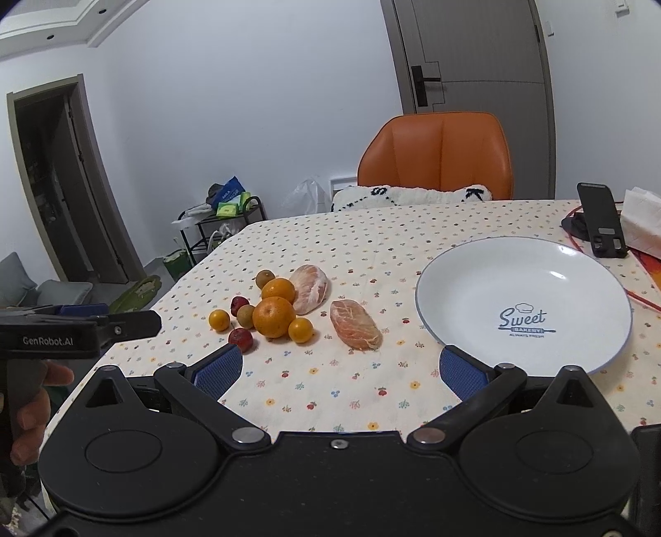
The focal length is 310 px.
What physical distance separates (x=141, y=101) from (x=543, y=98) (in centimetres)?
276.5

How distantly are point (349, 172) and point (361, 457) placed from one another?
6.057ft

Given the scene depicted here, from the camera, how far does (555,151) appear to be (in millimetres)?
1351

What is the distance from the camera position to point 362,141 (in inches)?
65.63

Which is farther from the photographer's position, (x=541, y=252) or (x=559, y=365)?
(x=541, y=252)

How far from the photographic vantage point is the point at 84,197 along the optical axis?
2.061m

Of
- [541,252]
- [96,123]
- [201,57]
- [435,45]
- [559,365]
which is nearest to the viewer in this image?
[559,365]

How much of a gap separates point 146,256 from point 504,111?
3033 mm

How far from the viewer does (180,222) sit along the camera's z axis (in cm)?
191.5

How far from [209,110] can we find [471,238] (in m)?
1.996

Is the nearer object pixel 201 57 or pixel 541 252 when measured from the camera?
pixel 541 252

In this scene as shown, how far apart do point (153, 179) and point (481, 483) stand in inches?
107.12

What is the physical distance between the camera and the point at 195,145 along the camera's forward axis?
1.893m

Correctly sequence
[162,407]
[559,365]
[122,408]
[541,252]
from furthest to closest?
[541,252], [559,365], [162,407], [122,408]

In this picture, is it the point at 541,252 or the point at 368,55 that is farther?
the point at 368,55

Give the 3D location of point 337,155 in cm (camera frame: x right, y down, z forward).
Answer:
(-1.5, -69.8, 174.3)

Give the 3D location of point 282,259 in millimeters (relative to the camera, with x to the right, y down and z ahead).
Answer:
(-88, -22, 470)

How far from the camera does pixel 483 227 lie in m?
0.435

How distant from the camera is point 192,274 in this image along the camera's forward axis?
0.496 metres

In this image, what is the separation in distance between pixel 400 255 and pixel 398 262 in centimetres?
1.8

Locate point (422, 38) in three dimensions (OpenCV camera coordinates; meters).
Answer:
(0.437, -1.256, 1.250)

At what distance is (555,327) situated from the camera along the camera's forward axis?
22.7 centimetres

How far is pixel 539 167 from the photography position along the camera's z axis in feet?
4.754
